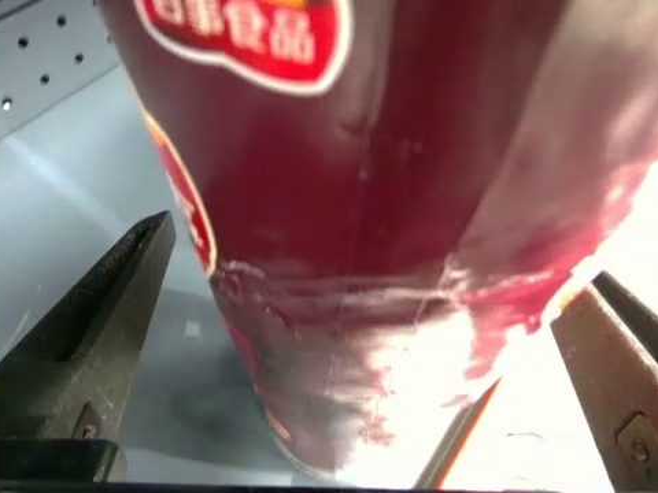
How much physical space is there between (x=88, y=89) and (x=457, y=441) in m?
0.26

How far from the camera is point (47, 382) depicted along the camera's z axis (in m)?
0.07

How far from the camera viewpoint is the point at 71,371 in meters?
0.07

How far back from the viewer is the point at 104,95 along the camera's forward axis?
243 mm

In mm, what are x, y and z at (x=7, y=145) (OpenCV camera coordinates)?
(-165, -52, 226)

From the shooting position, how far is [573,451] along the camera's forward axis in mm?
188

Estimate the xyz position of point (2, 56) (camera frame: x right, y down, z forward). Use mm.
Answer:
(-164, -95, 222)

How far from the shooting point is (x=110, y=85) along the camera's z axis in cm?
24.7

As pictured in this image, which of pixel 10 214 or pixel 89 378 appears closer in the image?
pixel 89 378

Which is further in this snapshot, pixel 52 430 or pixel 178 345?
pixel 178 345

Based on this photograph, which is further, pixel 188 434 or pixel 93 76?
pixel 93 76

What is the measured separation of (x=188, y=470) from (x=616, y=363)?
14.9cm

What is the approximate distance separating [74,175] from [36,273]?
0.05 m

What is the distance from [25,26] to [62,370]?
0.771ft

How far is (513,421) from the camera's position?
185 mm

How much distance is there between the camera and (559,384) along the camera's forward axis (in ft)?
0.64

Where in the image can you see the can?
(396, 206)

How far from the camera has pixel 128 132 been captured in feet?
0.77
